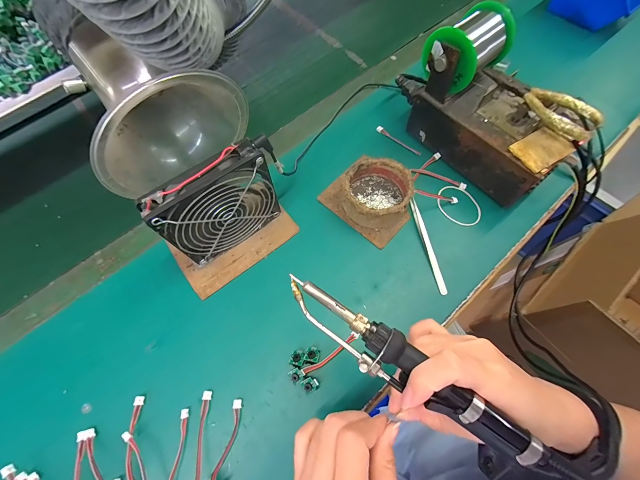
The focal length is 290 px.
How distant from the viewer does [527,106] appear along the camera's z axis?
319 millimetres

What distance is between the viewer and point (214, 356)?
0.314 m

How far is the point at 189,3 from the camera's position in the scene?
23.5 centimetres

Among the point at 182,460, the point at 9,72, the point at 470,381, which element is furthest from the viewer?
the point at 9,72

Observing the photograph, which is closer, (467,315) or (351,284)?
(351,284)

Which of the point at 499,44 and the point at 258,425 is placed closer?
the point at 258,425

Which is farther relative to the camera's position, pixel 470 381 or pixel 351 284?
pixel 351 284

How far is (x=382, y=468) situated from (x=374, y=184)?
30.6cm

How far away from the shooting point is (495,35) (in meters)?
0.333

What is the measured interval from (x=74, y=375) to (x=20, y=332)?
0.298 ft

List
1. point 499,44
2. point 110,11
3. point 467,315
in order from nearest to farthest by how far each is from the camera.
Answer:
point 110,11 → point 499,44 → point 467,315

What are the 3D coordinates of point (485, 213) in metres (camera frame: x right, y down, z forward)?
(0.215, -0.034, 0.373)

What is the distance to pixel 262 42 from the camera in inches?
20.70

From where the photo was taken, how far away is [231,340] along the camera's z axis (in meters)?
0.321

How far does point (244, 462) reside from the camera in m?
0.275

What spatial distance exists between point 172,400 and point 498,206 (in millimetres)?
445

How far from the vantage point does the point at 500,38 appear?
1.082ft

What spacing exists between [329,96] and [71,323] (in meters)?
0.467

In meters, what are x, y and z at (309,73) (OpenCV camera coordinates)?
(-0.019, -0.284, 0.489)

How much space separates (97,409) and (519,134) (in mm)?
549

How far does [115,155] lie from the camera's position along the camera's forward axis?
301 millimetres

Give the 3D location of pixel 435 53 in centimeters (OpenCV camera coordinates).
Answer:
(13.3, -21.6, 33.2)

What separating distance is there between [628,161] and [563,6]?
0.591 metres
